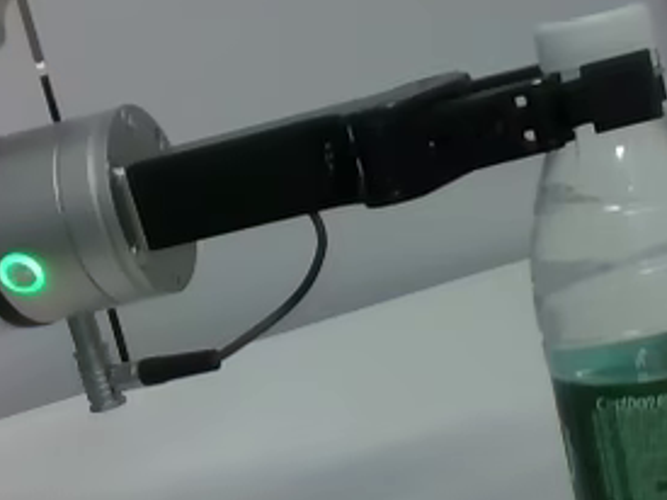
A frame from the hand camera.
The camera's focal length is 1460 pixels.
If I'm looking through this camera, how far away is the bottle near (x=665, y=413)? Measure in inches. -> approximately 15.3 in
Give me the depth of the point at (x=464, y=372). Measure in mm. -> approximately 685 mm
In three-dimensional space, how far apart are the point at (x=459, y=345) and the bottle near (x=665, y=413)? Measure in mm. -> approximately 333 mm
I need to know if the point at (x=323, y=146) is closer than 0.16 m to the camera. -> no
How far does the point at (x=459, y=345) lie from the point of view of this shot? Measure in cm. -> approximately 72.1 cm
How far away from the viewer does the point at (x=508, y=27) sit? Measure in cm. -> approximately 82.8 cm
